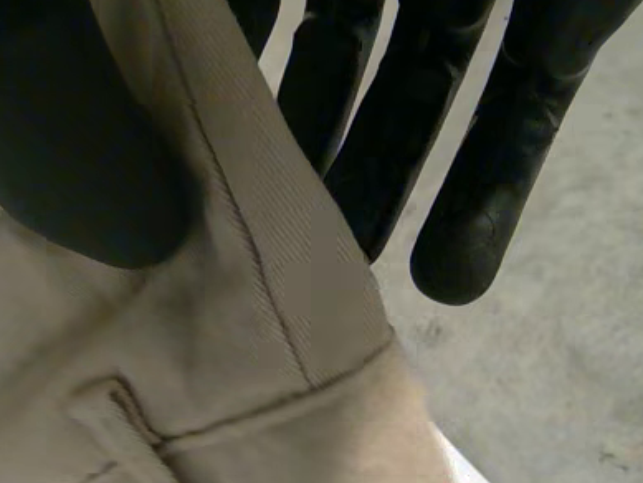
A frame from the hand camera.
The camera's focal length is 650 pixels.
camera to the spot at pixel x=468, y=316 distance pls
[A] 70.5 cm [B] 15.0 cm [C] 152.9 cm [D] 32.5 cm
[A]
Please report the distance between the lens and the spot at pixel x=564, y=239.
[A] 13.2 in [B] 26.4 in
[B]
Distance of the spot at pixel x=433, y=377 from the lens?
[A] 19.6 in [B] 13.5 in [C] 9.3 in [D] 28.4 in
[D]
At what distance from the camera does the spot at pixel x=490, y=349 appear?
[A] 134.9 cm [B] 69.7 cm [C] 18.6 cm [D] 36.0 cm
[B]
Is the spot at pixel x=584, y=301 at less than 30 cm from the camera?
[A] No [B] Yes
[A]
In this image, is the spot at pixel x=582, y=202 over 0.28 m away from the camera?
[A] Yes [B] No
[A]
